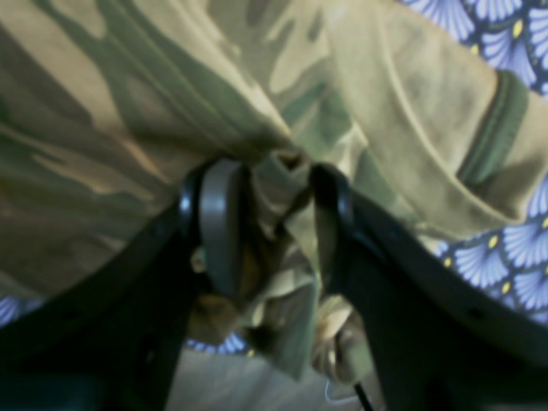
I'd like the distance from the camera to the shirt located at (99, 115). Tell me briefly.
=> Somewhere near 9.0 cm.
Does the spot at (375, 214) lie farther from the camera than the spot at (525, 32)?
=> Nope.
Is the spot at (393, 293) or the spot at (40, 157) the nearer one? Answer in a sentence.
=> The spot at (393, 293) is closer to the camera.
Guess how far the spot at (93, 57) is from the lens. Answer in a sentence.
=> Its depth is about 8.6 cm.
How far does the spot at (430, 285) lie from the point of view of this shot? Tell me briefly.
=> Approximately 6.2 cm.
